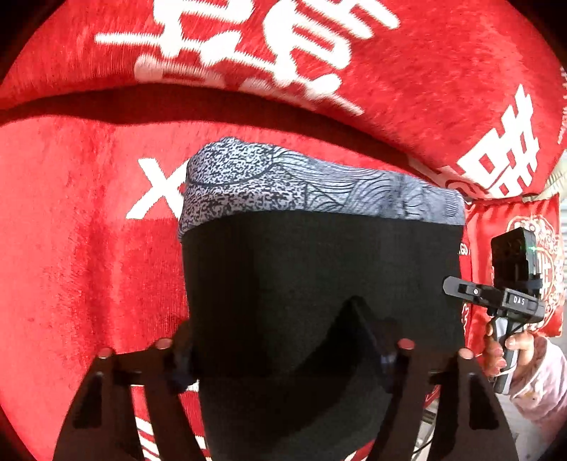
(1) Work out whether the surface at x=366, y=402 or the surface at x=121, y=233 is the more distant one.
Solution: The surface at x=121, y=233
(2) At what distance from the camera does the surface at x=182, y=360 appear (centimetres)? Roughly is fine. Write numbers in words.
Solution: Seven centimetres
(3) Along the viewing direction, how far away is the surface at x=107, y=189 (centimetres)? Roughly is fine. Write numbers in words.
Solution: Thirteen centimetres
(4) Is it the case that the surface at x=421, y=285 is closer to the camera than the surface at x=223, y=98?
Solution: Yes
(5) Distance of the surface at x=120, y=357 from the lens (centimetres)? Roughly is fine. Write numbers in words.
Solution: Six centimetres
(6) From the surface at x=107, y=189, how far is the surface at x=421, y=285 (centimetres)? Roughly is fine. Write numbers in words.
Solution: Twenty-five centimetres
